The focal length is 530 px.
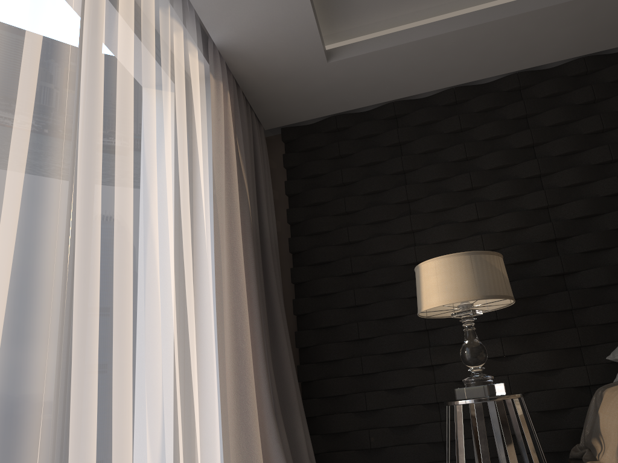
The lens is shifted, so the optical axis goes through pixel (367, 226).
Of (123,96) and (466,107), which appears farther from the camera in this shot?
(466,107)

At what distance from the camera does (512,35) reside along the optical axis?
118 inches

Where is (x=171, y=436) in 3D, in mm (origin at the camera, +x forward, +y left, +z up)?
(1790, 660, -708)

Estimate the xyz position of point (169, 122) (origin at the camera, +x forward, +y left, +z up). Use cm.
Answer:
(208, 77, 41)

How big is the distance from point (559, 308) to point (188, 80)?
2216mm

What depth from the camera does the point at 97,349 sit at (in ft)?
4.43

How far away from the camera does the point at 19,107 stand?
1.21 meters

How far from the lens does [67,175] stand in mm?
1417

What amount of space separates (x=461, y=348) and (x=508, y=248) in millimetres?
816

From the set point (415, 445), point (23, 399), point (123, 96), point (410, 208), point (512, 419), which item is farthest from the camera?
point (410, 208)

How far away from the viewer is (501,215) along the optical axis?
3.10 metres

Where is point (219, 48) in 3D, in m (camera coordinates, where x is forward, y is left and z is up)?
(2.81, 0.78, 0.94)

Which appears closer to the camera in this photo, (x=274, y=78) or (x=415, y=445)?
(x=415, y=445)

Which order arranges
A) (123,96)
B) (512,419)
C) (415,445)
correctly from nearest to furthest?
(123,96) → (512,419) → (415,445)

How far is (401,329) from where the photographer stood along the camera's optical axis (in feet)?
10.1

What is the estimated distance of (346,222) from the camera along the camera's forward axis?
3380mm

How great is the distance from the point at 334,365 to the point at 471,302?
93 cm

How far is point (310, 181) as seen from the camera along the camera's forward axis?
3520 mm

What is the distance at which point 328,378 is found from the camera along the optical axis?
10.3 feet

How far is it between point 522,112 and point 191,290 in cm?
222

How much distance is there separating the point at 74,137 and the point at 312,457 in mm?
2164

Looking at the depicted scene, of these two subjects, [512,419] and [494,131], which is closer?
[512,419]

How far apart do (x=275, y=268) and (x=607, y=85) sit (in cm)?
228
